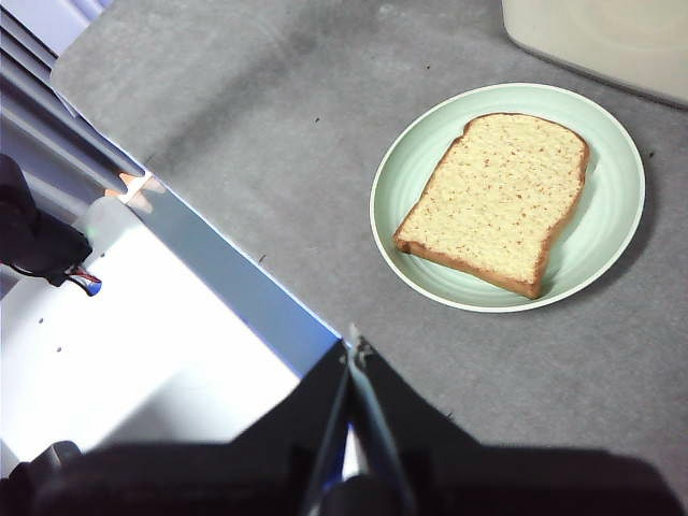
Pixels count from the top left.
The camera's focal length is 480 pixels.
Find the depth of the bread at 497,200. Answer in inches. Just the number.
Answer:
14.4
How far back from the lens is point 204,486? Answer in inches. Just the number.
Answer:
2.1
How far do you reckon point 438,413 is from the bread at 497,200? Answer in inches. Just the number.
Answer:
11.8
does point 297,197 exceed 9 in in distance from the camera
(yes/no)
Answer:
Yes
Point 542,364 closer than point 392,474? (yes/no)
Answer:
No
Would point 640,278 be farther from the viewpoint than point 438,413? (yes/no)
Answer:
Yes
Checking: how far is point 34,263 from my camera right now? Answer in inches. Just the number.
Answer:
18.6
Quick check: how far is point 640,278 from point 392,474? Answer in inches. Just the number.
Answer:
12.5
